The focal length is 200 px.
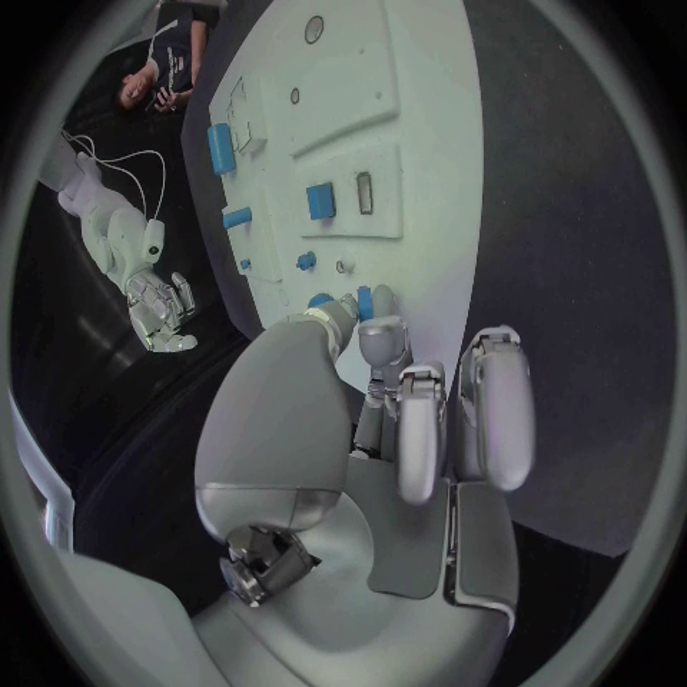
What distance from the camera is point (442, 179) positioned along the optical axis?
0.094 meters

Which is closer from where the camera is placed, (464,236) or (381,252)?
(464,236)

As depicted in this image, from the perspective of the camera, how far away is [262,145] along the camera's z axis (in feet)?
0.544

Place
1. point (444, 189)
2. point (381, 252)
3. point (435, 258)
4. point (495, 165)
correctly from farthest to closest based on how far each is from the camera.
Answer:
point (381, 252)
point (435, 258)
point (444, 189)
point (495, 165)

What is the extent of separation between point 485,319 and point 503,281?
26 millimetres

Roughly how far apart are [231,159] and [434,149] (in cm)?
27.2

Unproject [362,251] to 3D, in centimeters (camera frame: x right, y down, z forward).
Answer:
(1.3, -6.3, 15.6)

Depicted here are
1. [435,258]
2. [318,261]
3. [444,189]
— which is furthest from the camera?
[318,261]

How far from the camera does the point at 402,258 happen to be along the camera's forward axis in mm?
136

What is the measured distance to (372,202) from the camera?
0.405 feet

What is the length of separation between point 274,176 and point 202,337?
4.039 ft

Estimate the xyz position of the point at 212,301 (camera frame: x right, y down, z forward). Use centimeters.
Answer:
(-84.7, -21.4, 103.6)

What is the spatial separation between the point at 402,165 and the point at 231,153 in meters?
0.254

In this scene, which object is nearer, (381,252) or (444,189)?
(444,189)

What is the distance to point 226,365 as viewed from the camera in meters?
0.875

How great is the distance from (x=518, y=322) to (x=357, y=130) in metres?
0.157

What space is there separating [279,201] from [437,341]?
20.4 centimetres

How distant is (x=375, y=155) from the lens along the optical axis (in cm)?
10.5

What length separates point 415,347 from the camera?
164 mm

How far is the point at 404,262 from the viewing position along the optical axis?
5.42 inches

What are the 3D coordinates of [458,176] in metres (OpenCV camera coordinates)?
(0.066, -0.080, 0.087)

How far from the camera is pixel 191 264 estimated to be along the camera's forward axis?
2.872 feet

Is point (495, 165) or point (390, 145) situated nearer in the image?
point (495, 165)
